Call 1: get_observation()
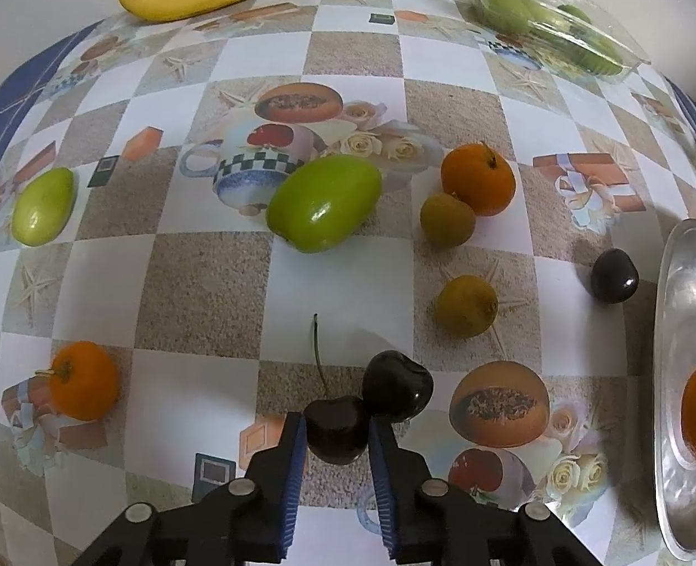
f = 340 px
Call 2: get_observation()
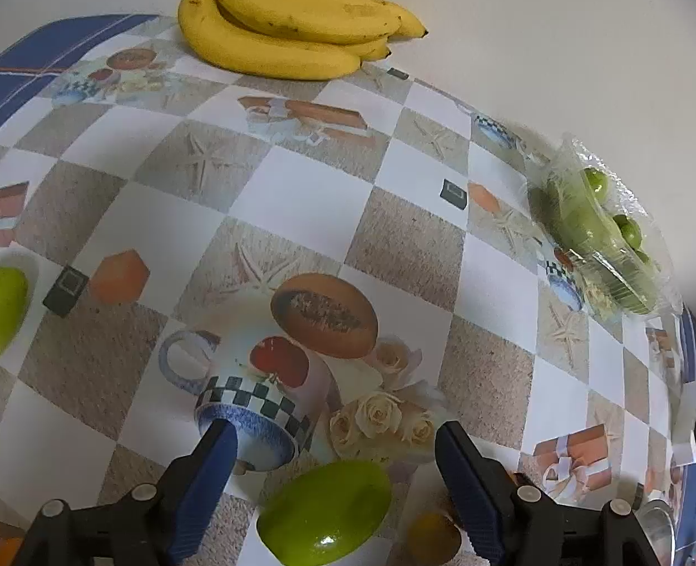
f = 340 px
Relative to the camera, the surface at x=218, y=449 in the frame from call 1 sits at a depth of 13 centimeters.
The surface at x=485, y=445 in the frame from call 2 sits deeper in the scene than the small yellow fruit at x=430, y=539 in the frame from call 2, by 5 centimeters.
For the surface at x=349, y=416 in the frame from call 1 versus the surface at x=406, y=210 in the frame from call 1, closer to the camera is the surface at x=349, y=416 in the frame from call 1.
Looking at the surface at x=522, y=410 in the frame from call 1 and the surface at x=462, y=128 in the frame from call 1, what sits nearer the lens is the surface at x=522, y=410 in the frame from call 1.
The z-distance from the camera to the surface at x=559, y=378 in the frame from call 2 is 19 centimeters.
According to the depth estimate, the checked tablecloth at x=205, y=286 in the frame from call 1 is 15 centimeters from the camera.
